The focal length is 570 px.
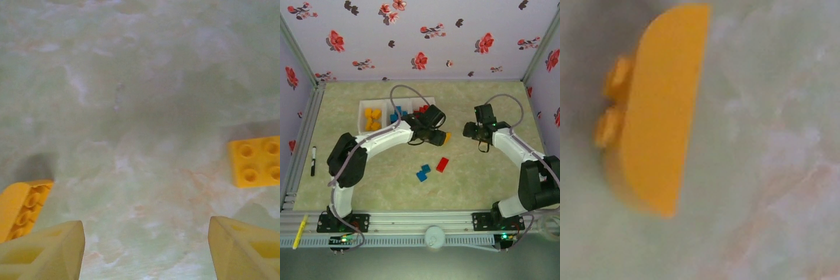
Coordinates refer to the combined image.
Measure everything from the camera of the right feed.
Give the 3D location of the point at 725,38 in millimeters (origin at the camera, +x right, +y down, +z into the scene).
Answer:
(8, -36, 208)

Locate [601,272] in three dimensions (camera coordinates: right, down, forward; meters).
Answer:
(-0.033, 0.044, 0.184)

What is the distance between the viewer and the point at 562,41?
188 millimetres

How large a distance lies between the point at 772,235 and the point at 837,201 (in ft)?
0.09

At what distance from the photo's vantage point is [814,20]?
0.22m

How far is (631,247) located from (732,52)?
77 millimetres

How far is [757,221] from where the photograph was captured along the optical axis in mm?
203

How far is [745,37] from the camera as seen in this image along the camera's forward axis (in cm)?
21.0

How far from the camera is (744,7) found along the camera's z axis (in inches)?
8.31

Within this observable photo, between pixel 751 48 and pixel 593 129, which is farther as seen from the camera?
pixel 751 48

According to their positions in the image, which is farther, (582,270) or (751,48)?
(751,48)

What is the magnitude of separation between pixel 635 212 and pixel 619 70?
0.05m

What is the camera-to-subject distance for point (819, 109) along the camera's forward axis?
0.709 ft

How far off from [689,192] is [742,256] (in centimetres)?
2.9

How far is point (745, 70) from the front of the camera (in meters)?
0.21

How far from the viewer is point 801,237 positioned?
208 mm
